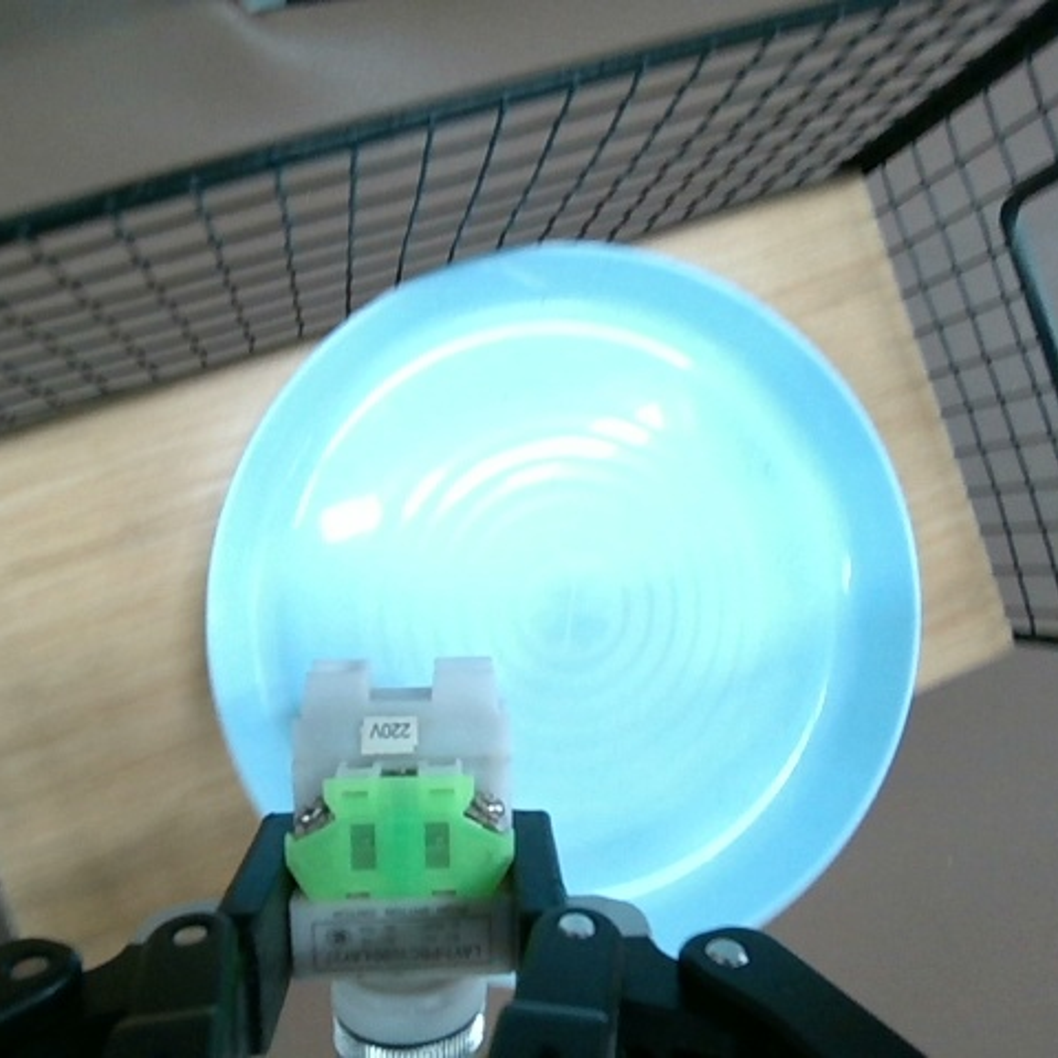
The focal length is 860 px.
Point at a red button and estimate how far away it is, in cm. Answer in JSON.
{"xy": [404, 827], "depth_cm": 14.0}
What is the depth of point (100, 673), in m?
0.215
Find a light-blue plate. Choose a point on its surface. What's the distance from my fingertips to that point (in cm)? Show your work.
Where the fingertips would meet: at (407, 861), depth: about 16.4 cm
Light-blue plate: at (631, 574), depth: about 23.8 cm
Ahead = object depth - fingertip depth = 23.8 - 16.4 = 7.4 cm
Right of the fingertips: about 5.8 cm
Down from the fingertips: about -5.2 cm
Straight-line distance = sqrt(ahead^2 + right^2 + down^2) = sqrt(7.4^2 + 5.8^2 + (-5.2)^2) = 10.7 cm
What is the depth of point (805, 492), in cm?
24.5
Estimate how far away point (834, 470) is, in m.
0.242
